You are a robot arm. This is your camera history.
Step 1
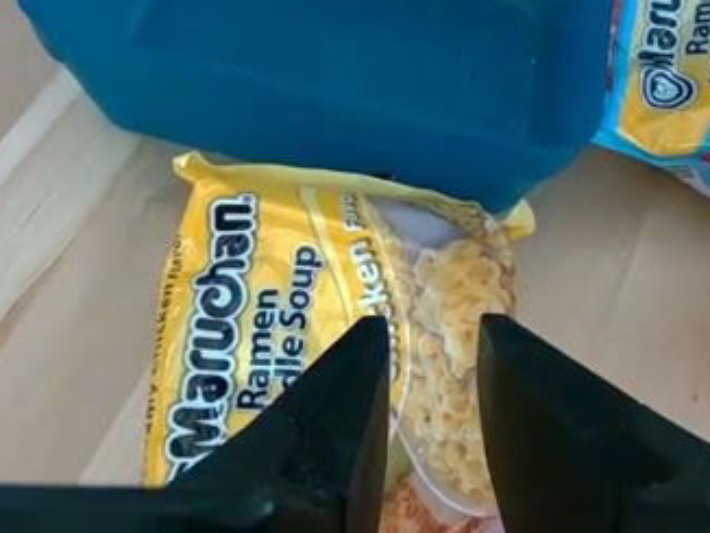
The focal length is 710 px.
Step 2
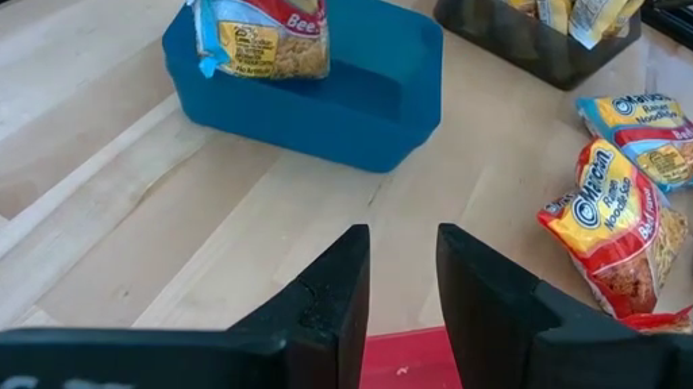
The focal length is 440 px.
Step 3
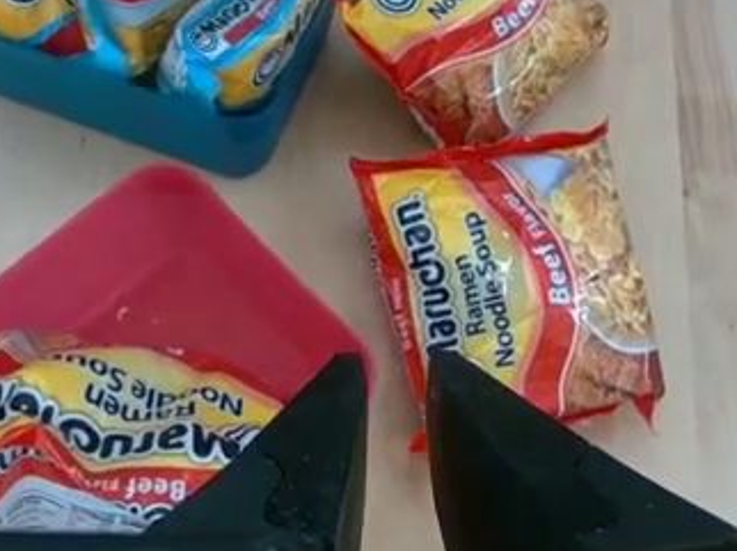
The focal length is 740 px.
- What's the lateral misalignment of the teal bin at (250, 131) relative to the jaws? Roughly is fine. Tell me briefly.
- 4 cm left, approximately.
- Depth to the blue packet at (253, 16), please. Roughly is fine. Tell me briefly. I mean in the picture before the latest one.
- That's 27 cm.
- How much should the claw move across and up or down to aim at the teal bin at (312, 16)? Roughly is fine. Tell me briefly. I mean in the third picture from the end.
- Move the gripper 3 cm left and 3 cm up.
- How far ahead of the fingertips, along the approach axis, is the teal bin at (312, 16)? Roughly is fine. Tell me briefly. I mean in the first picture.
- Roughly 22 cm.
